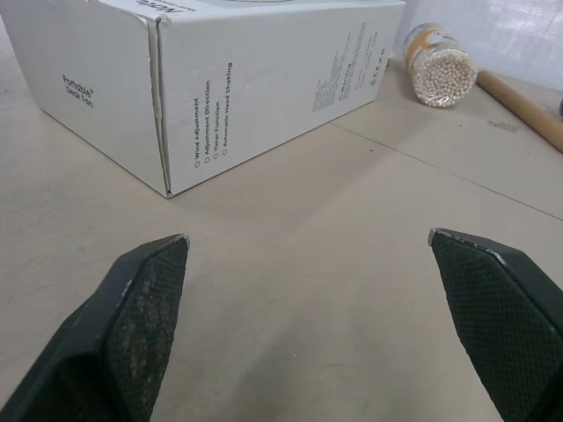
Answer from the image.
### Compared with point x=530, y=276, is point x=223, y=191 closer to the camera? Answer yes or no.
no

### How far is point x=350, y=120 from me, looking through this camera? In metres, please. No need to be exact.
0.29 meters

### How far is point x=464, y=178 from me, looking through this camera? In metres, please. No need to be exact.
0.23 meters

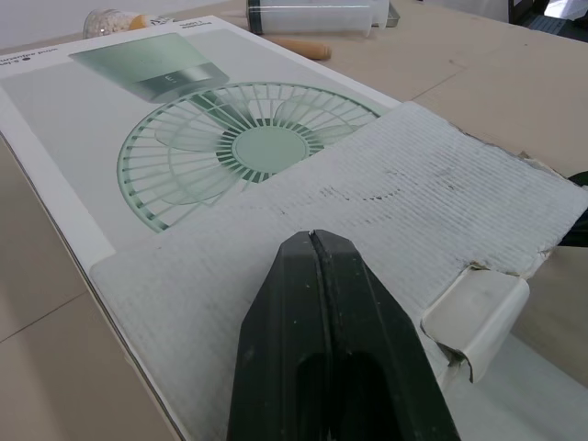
### Compared with point x=251, y=320, is point x=96, y=223 closer to the camera? Answer yes or no.
no

### How far is point x=435, y=347 from me, looking through this camera? In metres, please. No need to be exact.
0.09 meters

### How far is point x=333, y=50 from me, looking through this camera? In metres, please. No need to be exact.
0.43 meters

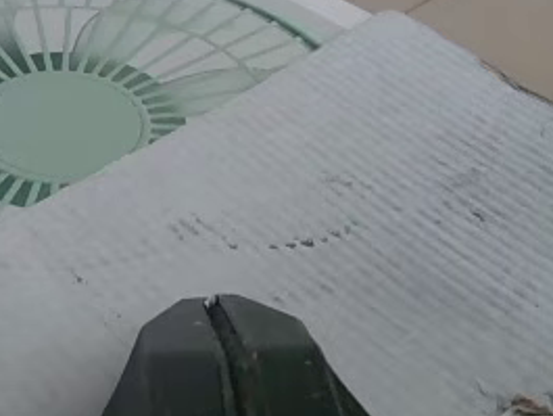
### Compared with point x=297, y=410, is point x=57, y=387 closer to the camera? Answer yes or no.
no

### How far is point x=203, y=116 from me, looking through this camera? In metres, please. No need to be exact.
0.14 meters

### How far is point x=372, y=368 from me, looking through this camera? In metres, please. No need to be exact.
0.11 meters

